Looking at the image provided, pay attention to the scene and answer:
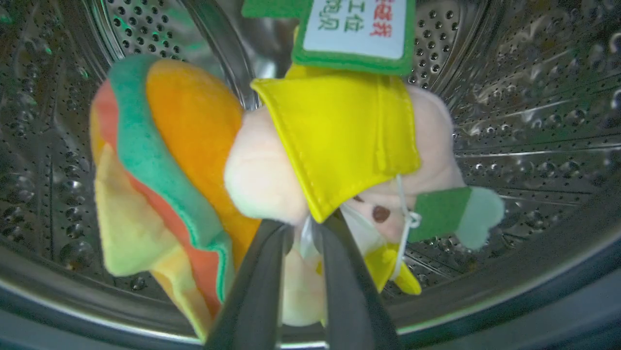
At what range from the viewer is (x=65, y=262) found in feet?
0.46

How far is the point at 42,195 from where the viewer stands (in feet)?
0.47

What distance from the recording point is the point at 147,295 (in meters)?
0.15

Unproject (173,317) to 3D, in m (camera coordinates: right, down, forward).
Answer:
(-0.086, 0.094, 0.148)

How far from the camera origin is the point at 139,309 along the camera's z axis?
144 millimetres

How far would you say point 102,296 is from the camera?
0.14m

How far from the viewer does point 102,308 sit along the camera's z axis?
0.445ft

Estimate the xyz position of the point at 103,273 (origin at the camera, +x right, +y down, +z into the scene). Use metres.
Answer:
(-0.132, 0.067, 0.148)

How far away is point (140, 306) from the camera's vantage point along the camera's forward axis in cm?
14.6

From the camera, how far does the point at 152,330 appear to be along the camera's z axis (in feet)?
0.46

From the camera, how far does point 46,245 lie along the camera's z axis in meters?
0.14
